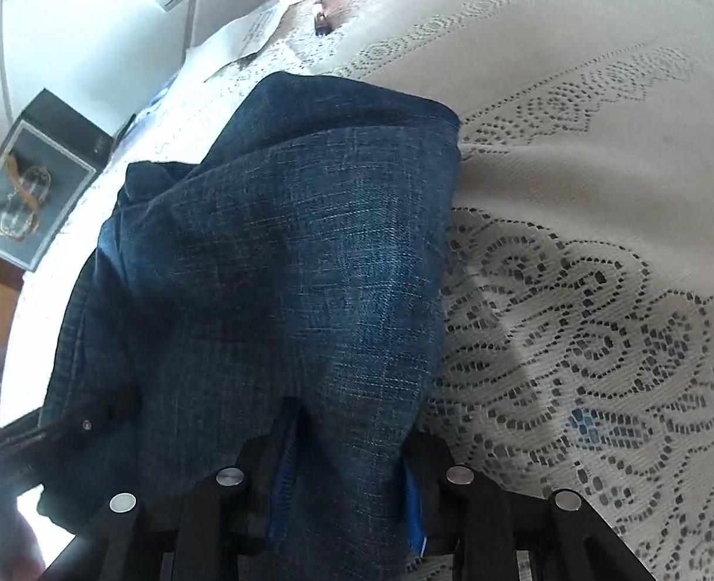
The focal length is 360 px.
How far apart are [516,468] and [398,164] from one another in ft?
0.33

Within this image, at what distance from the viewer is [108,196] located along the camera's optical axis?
0.36m

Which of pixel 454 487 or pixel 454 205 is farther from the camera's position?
pixel 454 205

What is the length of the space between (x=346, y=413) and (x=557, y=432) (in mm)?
66

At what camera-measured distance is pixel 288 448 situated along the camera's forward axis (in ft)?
0.29

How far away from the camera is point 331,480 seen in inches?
3.79

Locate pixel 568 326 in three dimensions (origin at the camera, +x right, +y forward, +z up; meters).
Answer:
(0.070, 0.104, -0.011)

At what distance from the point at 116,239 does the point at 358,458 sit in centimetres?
16.0

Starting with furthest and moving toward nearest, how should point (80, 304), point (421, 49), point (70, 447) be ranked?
point (421, 49) → point (80, 304) → point (70, 447)

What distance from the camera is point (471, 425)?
10.7cm

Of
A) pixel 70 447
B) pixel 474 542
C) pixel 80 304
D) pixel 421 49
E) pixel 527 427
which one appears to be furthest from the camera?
pixel 421 49

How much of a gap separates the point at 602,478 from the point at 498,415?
0.138 ft

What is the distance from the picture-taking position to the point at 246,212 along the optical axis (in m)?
0.13

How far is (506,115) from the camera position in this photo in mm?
147

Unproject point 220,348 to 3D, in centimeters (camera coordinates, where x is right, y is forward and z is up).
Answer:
(-5.6, 14.0, -2.4)

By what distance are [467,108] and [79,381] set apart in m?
0.24

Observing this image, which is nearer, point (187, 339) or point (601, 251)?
point (601, 251)

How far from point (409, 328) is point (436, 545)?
0.06 meters

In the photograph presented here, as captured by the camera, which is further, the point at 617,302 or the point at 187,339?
the point at 187,339

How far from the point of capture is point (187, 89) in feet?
1.14

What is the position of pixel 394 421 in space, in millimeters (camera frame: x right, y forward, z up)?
(10, 93, -36)

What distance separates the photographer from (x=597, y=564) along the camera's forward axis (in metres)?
0.04

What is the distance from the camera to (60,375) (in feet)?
0.47
